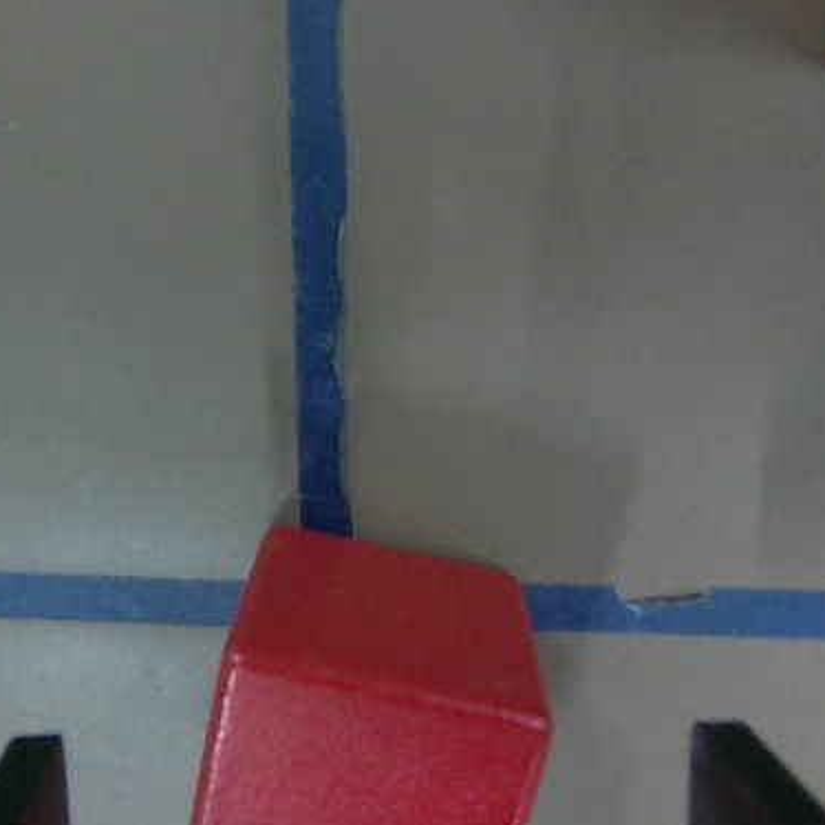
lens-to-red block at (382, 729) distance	15.0 cm
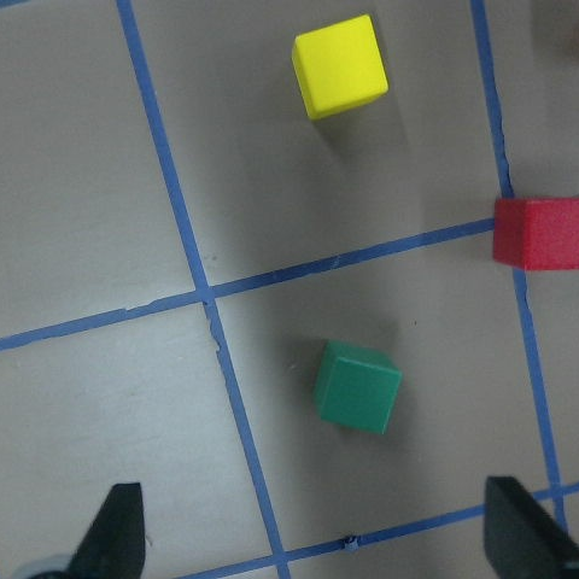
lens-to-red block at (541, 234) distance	38.0 cm
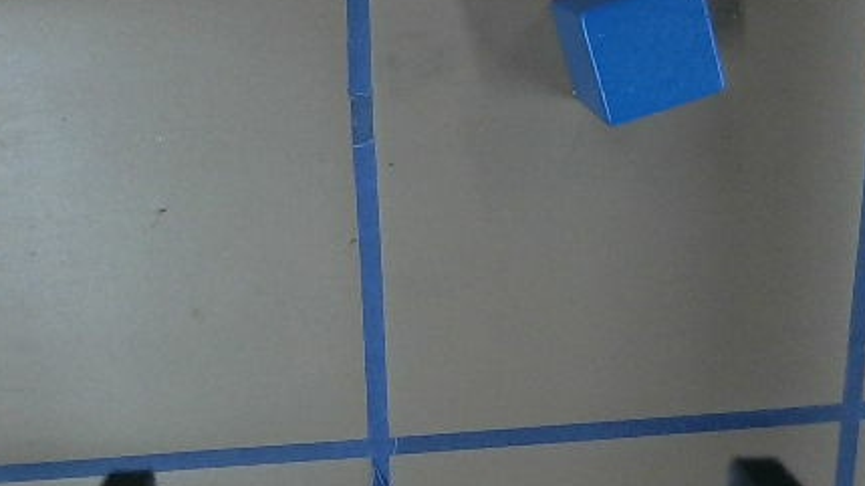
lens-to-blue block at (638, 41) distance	36.2 cm
